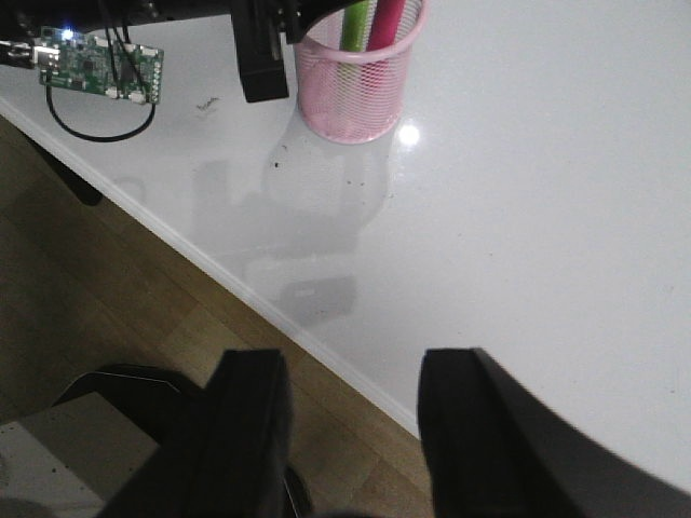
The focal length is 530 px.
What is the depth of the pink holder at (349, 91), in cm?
34.5
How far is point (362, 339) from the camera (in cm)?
35.1
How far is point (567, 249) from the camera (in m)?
0.375
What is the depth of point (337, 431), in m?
1.088
